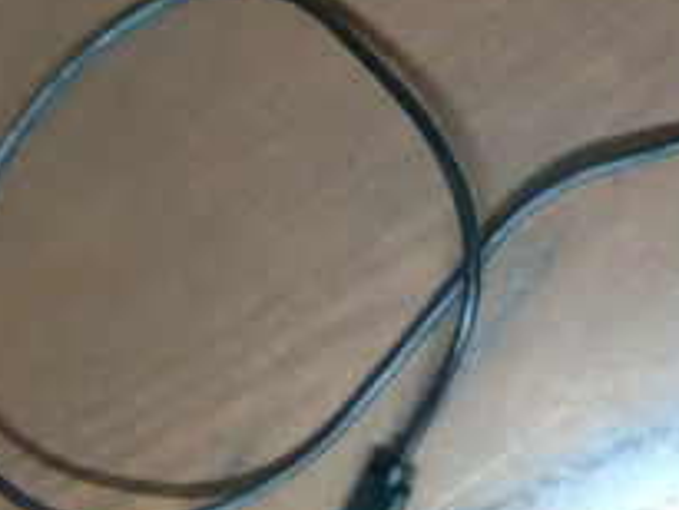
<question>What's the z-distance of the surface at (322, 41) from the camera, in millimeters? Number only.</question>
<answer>317</answer>
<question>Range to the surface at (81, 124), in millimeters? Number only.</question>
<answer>344</answer>
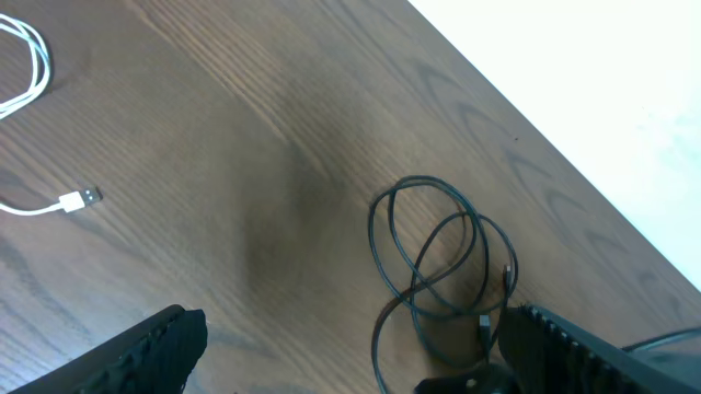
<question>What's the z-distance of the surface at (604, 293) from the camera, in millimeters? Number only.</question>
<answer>555</answer>
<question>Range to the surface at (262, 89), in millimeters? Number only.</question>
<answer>411</answer>
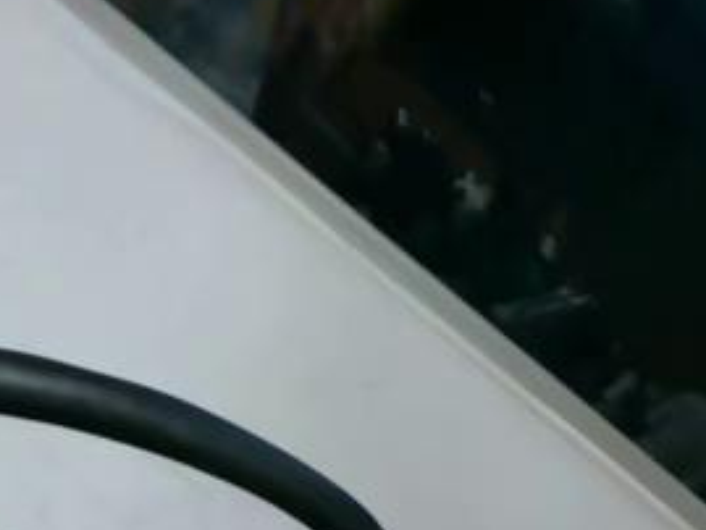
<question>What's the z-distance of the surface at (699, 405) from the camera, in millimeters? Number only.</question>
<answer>650</answer>
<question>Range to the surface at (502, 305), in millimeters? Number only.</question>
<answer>652</answer>
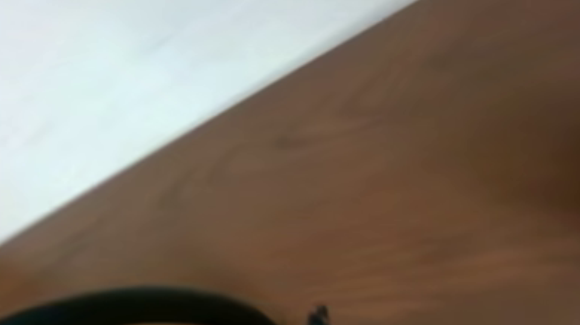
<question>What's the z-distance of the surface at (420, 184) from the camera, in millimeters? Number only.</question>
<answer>454</answer>
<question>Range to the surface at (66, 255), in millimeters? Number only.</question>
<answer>763</answer>
